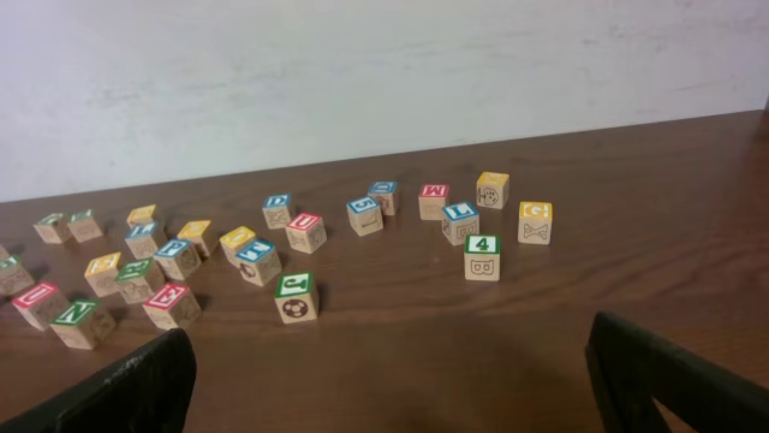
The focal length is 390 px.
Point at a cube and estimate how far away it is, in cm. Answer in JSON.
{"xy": [482, 244], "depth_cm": 34.5}
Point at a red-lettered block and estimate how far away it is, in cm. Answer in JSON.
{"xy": [172, 307], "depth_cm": 33.1}
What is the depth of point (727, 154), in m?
0.485
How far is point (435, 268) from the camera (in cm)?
37.3
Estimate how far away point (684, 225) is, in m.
0.378
